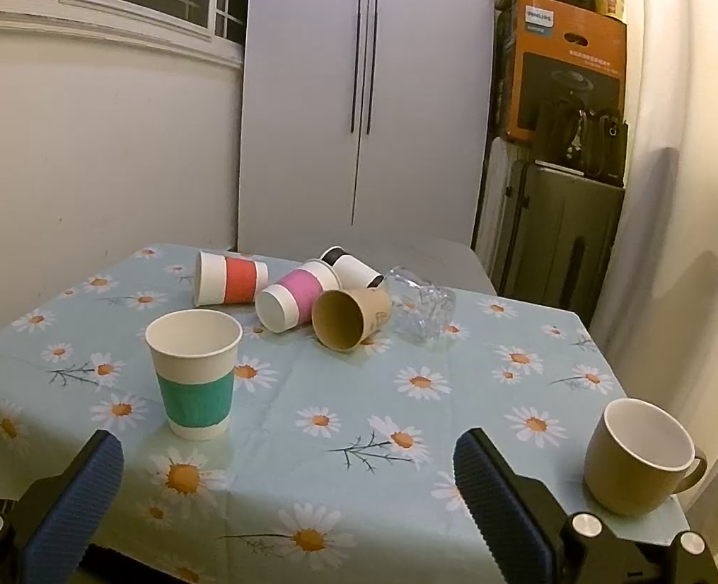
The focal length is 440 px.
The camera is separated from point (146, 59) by 1018 mm.
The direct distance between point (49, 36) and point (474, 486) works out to 1060 mm.
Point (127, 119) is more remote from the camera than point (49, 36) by 375 mm.
